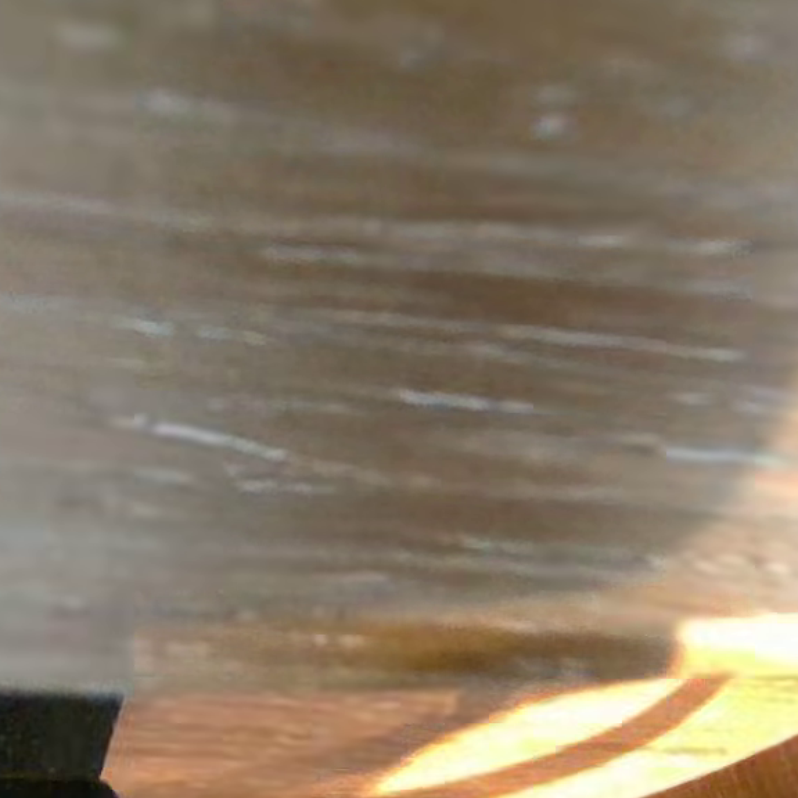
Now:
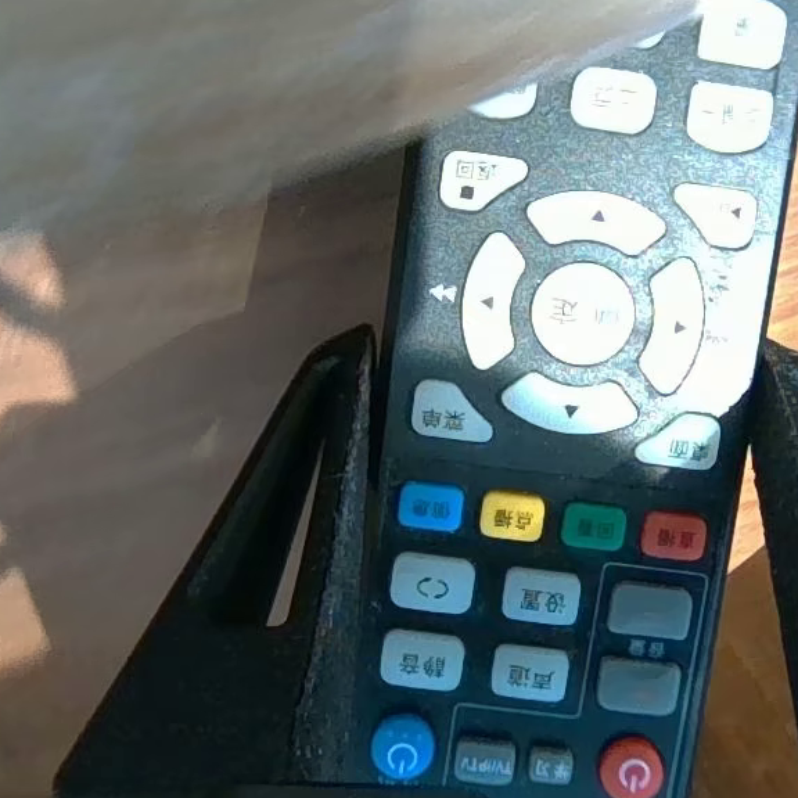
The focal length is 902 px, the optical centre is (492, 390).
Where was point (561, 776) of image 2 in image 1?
out of view
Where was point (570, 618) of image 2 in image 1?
out of view
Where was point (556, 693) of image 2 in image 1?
out of view
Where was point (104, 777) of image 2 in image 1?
on the gripper
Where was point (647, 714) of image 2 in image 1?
out of view
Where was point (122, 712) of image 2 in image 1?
on the gripper
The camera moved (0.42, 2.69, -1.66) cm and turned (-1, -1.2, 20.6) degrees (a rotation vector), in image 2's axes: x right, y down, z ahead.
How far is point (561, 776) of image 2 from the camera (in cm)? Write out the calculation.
In image 1: out of view, so can't triangulate
Estimated depth ~ 11.2 cm
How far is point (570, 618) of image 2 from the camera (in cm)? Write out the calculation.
In image 1: out of view, so can't triangulate
Estimated depth ~ 11.0 cm
